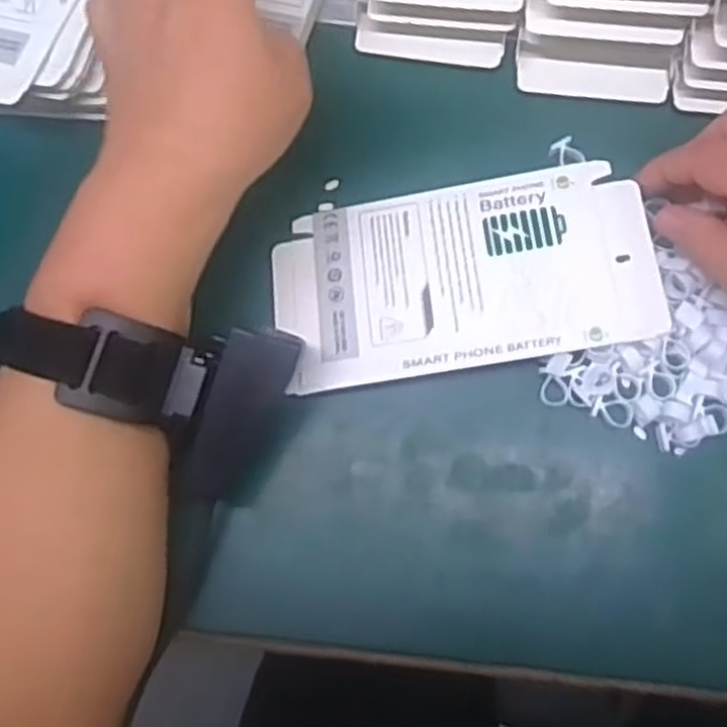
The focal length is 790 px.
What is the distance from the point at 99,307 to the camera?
0.29m

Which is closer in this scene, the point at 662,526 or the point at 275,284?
the point at 662,526

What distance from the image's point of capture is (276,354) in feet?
1.08

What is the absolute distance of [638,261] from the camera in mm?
339

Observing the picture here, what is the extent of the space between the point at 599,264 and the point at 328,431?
14.1 cm

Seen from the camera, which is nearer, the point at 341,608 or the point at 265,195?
the point at 341,608

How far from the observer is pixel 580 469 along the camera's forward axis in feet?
1.13

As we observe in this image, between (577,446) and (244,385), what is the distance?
145 millimetres

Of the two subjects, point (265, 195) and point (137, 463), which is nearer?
point (137, 463)

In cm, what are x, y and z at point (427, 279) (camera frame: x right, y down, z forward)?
(2.9, -3.8, 35.8)

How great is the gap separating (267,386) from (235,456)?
0.03 meters

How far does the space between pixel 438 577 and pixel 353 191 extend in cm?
18.0

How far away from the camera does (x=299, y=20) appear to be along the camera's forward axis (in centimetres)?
37.9

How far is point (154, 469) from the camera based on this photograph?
325 mm

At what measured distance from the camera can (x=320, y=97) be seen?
0.39 metres

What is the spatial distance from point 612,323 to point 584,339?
0.047 feet

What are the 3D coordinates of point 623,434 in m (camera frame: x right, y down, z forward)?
(0.115, 0.032, 0.345)

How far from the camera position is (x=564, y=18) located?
355 mm

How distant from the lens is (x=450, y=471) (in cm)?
35.1

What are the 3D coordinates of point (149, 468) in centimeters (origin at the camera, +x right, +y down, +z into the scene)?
(-8.1, 3.9, 32.4)

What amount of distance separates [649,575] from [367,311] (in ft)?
0.54
